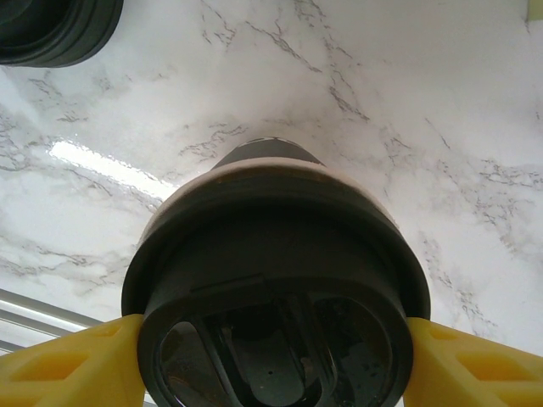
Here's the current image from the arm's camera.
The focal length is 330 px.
Estimate the camera's range to the surface at (73,84). Give it in mm. Format: JSON -> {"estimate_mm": 184}
Is the surface at (379,275) nearer than 100 millimetres to the camera or not? Format: JSON -> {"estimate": true}
What depth does the camera see the surface at (470,110) at, in mm? Format: JSON -> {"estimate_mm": 194}
What depth would a depth sensor at the camera report for the surface at (265,111), in mm? Format: JSON -> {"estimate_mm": 192}
Depth estimate for the surface at (235,179), please. Give it in mm. Format: JSON -> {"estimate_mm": 84}
Report the point-to-point distance between the surface at (235,179) and the surface at (379,275). Give it in mm. Format: JSON -> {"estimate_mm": 42}
Can you estimate how far the surface at (73,84) is from the surface at (470,110), in mm? Format: JSON -> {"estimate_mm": 227}
I'd like to know the distance between the surface at (265,111) and the surface at (126,192). Give it in mm. Format: JSON -> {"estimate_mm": 100}
